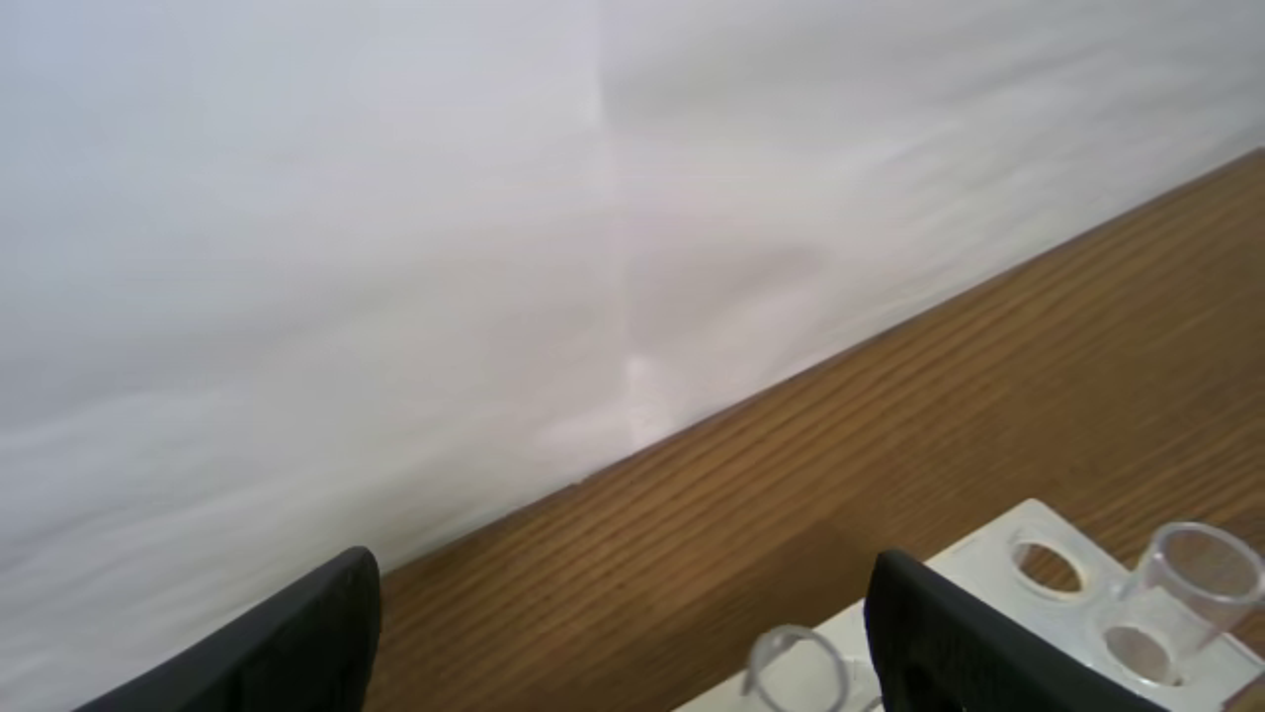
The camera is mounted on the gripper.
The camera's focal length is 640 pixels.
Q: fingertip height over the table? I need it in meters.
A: About 0.155 m.
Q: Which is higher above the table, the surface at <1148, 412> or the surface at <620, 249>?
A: The surface at <620, 249>.
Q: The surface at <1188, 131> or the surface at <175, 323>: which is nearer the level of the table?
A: The surface at <1188, 131>.
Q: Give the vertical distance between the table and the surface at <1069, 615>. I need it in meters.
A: About 0.095 m.
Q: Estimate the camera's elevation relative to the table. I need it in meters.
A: About 0.244 m.
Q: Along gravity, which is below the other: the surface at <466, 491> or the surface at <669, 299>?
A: The surface at <466, 491>.
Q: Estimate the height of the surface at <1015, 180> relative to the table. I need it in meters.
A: About 0.065 m.
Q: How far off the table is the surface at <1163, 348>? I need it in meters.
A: About 0.000 m.
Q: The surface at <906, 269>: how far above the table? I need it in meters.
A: About 0.038 m.
